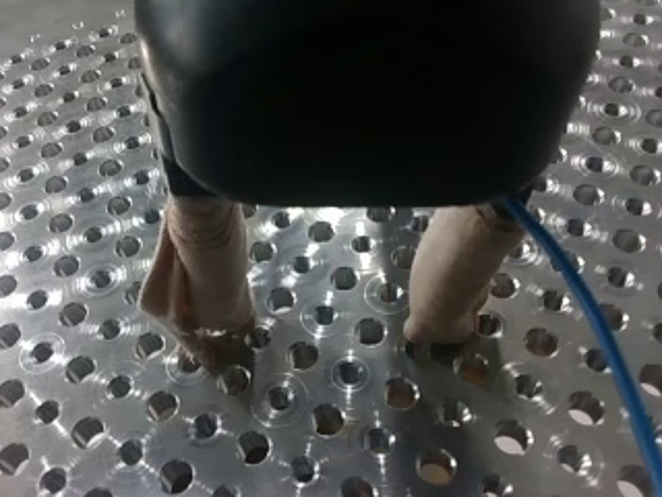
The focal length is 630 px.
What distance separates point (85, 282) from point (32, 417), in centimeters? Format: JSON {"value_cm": 4.5}
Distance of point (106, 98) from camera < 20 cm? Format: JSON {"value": false}
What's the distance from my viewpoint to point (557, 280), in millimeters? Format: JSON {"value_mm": 181}
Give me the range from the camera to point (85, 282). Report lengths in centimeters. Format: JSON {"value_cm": 19.4}
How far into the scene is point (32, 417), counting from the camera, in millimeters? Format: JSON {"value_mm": 166}
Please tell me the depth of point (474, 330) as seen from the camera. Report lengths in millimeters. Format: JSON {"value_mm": 172}
